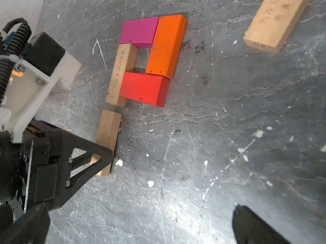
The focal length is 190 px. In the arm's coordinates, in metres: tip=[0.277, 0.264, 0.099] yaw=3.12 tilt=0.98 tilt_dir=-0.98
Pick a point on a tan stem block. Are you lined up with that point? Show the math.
Tan stem block: pixel (121, 75)
Going straight down, the gripper lands at: (214, 193)
Offset right in the picture ≈ -0.101 m
Offset up in the picture ≈ 0.125 m
Picture right, in the arm's axes = (cos(yaw), sin(yaw)) = (cos(3.12), sin(3.12)) = (-1.000, 0.022)
Picture up, in the arm's axes = (-sin(yaw), cos(yaw)) = (-0.022, -1.000)
Move = offset right * picture right + offset up * picture up = -0.101 * (-1.000, 0.022) + 0.125 * (-0.022, -1.000) = (0.098, -0.127) m
Goal = tip + move = (0.277, 0.264) + (0.098, -0.127) = (0.375, 0.137) m
Length of the move = sqrt(0.098^2 + (-0.127)^2) = 0.160 m
Lined up (within 0.02 m)? 0.160 >= 0.02, so no
